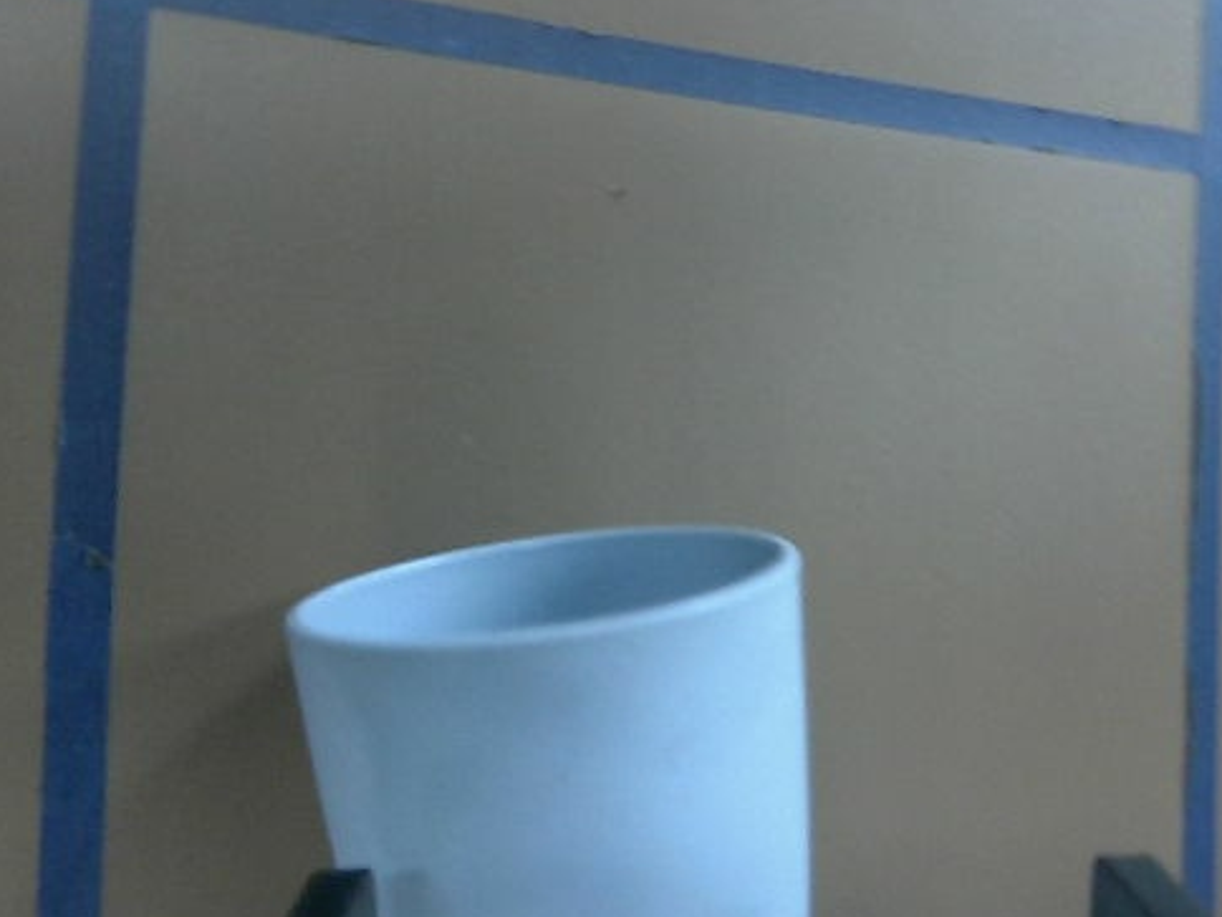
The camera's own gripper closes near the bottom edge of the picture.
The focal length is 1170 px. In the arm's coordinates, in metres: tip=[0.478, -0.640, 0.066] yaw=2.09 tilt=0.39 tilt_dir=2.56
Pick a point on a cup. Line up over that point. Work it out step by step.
Cup: at (559, 728)
Where the gripper would land: (724, 889)
Offset right in the picture ≈ -0.025 m
Offset up in the picture ≈ 0.025 m
Picture right, in the arm's axes = (cos(yaw), sin(yaw)) = (cos(2.09), sin(2.09)) = (-0.496, 0.868)
Picture up, in the arm's axes = (-sin(yaw), cos(yaw)) = (-0.868, -0.496)
Move = offset right × picture right + offset up × picture up = -0.025 × (-0.496, 0.868) + 0.025 × (-0.868, -0.496) = (-0.009, -0.034) m
Goal = tip + move = (0.478, -0.640) + (-0.009, -0.034) = (0.469, -0.674) m
Length of the move = √((-0.009)² + (-0.034)²) = 0.035 m
Lined up before moving (within 0.02 m)? 0.035 ≥ 0.02, so no
